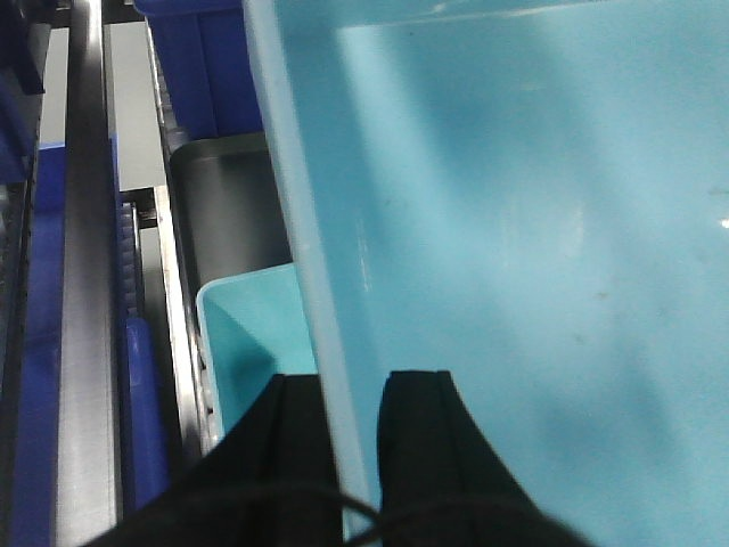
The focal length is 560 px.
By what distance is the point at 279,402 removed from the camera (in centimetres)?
9.9

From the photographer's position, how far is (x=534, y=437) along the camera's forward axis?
18.9cm

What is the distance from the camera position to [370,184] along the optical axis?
21.4 centimetres

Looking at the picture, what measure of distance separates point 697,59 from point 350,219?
0.151 m

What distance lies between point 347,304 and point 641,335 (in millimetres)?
105

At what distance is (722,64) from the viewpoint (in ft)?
0.732

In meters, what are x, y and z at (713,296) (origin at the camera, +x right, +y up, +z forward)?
(0.132, -0.017, 0.206)

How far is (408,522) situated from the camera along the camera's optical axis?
0.228ft

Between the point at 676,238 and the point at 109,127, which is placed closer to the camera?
the point at 676,238

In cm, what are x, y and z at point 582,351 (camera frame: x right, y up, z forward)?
(8.1, -3.6, 19.9)

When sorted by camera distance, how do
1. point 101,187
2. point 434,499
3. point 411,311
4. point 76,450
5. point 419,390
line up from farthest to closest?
point 101,187
point 76,450
point 411,311
point 419,390
point 434,499

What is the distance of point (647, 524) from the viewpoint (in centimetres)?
18.3

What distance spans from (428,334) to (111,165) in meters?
0.386

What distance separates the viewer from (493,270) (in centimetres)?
20.4

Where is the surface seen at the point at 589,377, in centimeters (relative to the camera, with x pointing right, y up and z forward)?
(8.2, -4.4, 19.6)

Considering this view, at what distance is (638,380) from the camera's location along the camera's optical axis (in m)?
0.197

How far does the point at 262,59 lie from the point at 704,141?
0.173 meters

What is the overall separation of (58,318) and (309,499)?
0.380 metres

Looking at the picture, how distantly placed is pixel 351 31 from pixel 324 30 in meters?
0.011

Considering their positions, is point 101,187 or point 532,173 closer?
point 532,173

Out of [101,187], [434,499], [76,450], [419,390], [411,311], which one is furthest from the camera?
[101,187]

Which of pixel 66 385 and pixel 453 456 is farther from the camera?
pixel 66 385

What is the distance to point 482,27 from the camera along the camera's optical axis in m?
0.222
